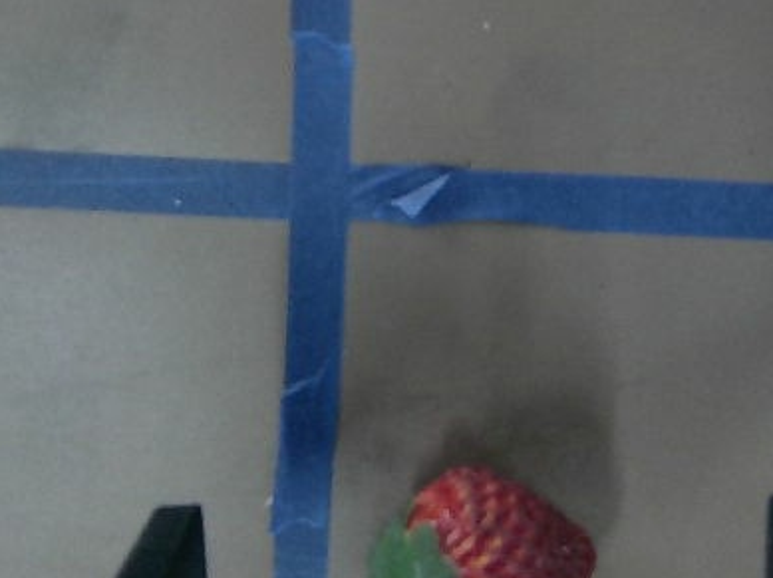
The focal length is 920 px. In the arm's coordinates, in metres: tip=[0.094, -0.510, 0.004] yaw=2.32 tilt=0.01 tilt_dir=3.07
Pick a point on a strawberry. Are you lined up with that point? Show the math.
Strawberry: at (483, 561)
Going straight down, the gripper lands at: (480, 522)
Offset right in the picture: about -0.001 m
Offset up in the picture: about 0.001 m
Picture right, in the arm's axes = (cos(yaw), sin(yaw)) = (cos(2.32), sin(2.32)) = (-0.681, 0.732)
Picture up, in the arm's axes = (-sin(yaw), cos(yaw)) = (-0.732, -0.681)
Move = offset right * picture right + offset up * picture up = -0.001 * (-0.681, 0.732) + 0.001 * (-0.732, -0.681) = (0.000, -0.001) m
Goal = tip + move = (0.094, -0.510) + (0.000, -0.001) = (0.094, -0.511) m
Length of the move = sqrt(0.000^2 + (-0.001)^2) = 0.001 m
Lined up (within 0.02 m)? 0.001 < 0.02, so yes
